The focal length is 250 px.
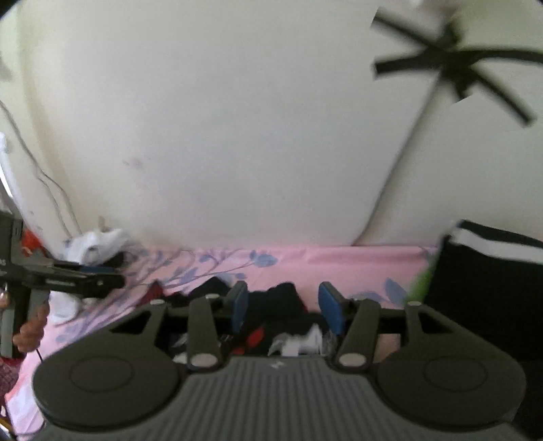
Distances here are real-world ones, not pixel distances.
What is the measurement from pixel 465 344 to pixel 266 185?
315mm

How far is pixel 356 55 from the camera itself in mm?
213

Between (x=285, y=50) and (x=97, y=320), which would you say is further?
(x=97, y=320)

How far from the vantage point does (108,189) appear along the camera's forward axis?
0.50m

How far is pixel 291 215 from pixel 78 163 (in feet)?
1.90

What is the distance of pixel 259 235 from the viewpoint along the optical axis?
390 millimetres

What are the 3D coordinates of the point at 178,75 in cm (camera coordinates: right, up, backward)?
(-13.9, 21.4, -29.4)

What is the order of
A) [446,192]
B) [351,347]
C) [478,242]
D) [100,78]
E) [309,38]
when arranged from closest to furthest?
1. [351,347]
2. [478,242]
3. [309,38]
4. [446,192]
5. [100,78]

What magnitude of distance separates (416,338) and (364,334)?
0.02 metres

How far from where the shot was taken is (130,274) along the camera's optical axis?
1.670 ft

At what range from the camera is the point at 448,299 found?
169mm

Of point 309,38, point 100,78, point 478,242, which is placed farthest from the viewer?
point 100,78

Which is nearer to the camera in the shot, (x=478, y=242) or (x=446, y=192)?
(x=478, y=242)

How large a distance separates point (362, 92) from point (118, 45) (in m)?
0.40

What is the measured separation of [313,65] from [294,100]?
1.99 inches

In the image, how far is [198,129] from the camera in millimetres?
335

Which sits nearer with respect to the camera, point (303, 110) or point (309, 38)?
point (309, 38)

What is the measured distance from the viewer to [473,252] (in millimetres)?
175

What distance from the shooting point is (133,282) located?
475 millimetres

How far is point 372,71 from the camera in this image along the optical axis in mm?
218

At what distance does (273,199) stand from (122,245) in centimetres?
38.1

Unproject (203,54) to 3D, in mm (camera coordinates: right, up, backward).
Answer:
(-96, 225, -266)

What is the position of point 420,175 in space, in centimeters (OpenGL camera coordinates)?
(17.5, 6.2, -26.9)
